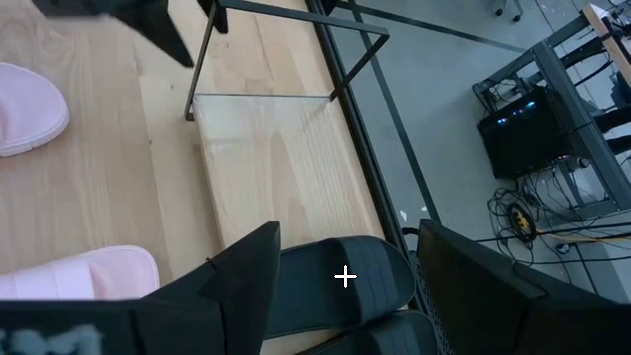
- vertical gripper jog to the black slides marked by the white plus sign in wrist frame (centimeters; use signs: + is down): 15
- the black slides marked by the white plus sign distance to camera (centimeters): 32
